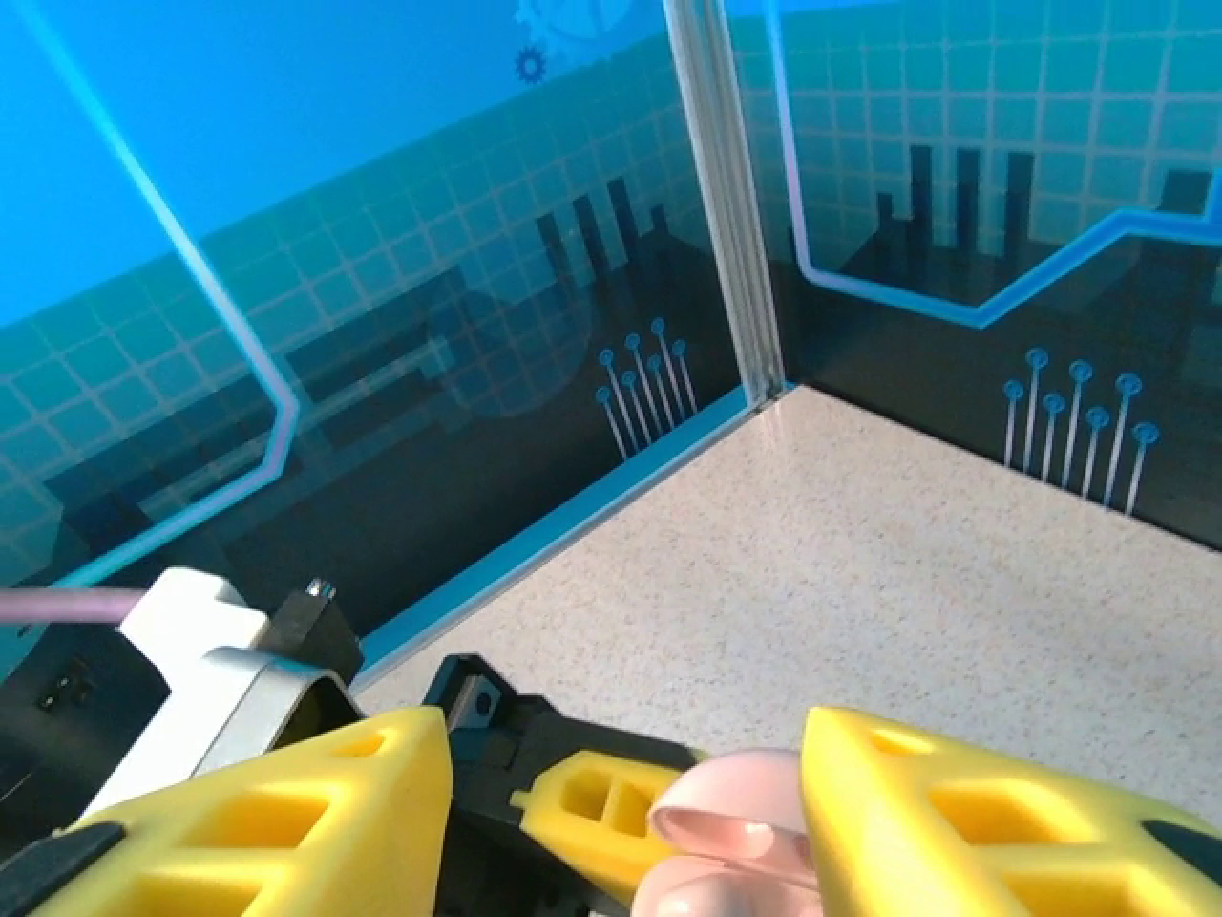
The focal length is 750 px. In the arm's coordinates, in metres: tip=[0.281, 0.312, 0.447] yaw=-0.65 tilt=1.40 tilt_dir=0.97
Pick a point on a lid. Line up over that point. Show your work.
Lid: pixel (747, 799)
Spot straight below the gripper: below the image
Gap right in the image ≈ 0.012 m
Gap up in the image ≈ 0.014 m
Image right, in the arm's axes = (cos(yaw), sin(yaw)) = (cos(-0.65), sin(-0.65)) = (0.796, -0.605)
Image up, in the arm's axes = (-sin(yaw), cos(yaw)) = (0.605, 0.796)
Move = gap right · image right + gap up · image up = 0.012 · (0.796, -0.605) + 0.014 · (0.605, 0.796) = (0.018, 0.004) m
Target = tip + move = (0.281, 0.312) + (0.018, 0.004) = (0.299, 0.316) m
Length of the move = √(0.018² + 0.004²) = 0.018 m
Lined up already (within 0.02 m)? 0.018 < 0.02, so yes
